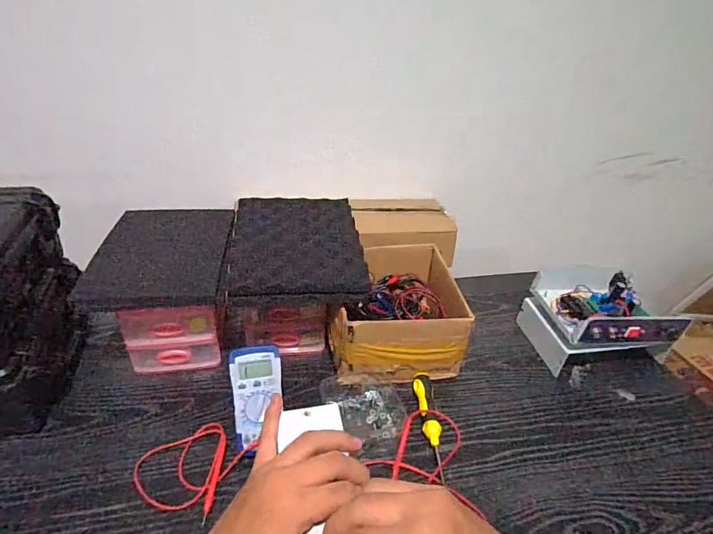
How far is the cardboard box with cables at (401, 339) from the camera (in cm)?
71.6
